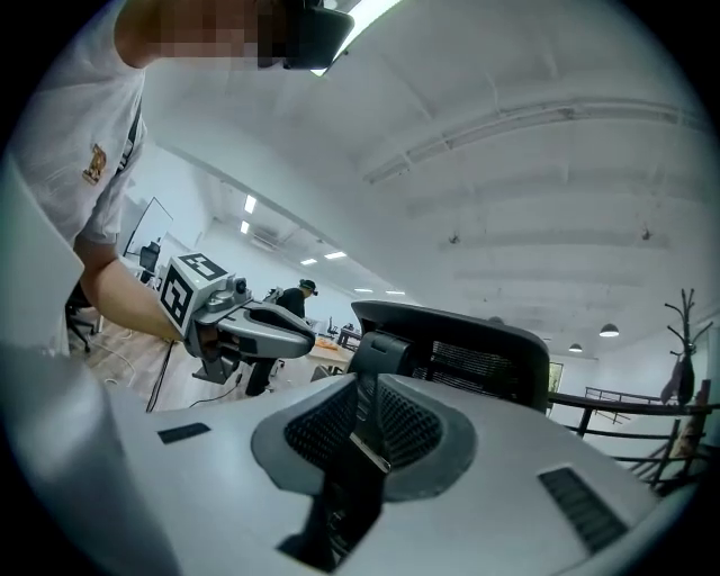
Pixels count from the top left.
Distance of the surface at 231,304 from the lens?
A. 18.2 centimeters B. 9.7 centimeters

A. 18.2 centimeters

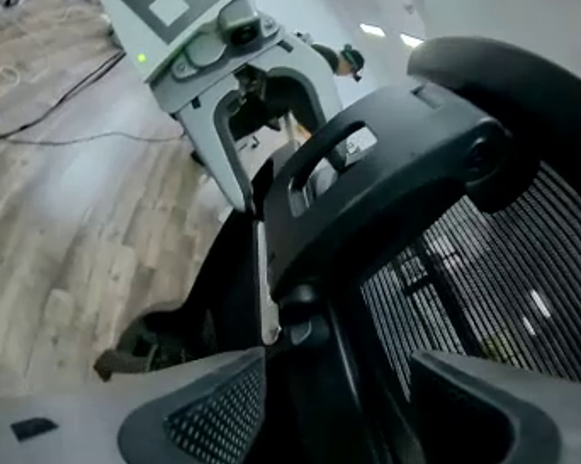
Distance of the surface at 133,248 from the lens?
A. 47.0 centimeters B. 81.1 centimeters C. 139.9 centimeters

C. 139.9 centimeters

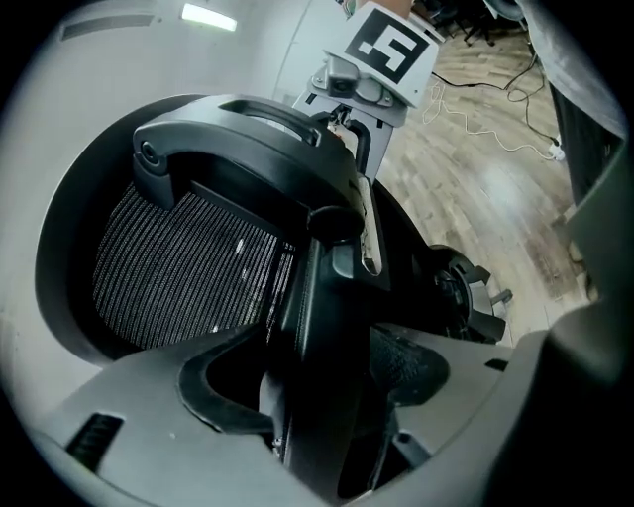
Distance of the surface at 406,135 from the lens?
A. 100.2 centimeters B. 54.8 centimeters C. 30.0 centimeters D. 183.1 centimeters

D. 183.1 centimeters

